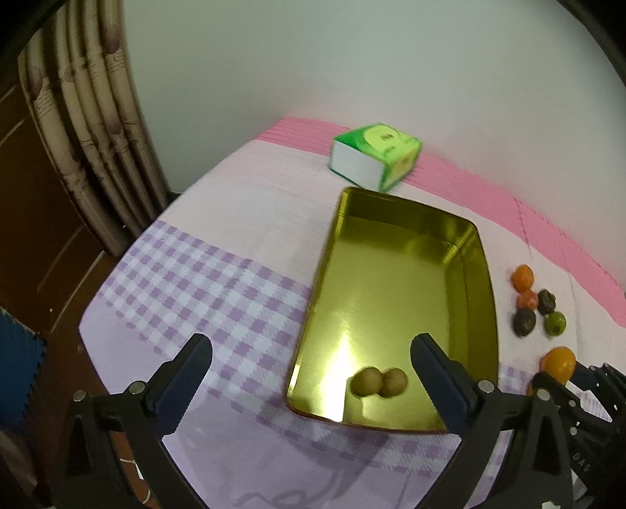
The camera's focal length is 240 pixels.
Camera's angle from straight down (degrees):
37°
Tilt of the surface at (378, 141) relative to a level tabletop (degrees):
2°
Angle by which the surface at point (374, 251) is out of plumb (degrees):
90°
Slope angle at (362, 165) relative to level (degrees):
88°
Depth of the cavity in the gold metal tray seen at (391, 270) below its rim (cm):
4.3 cm
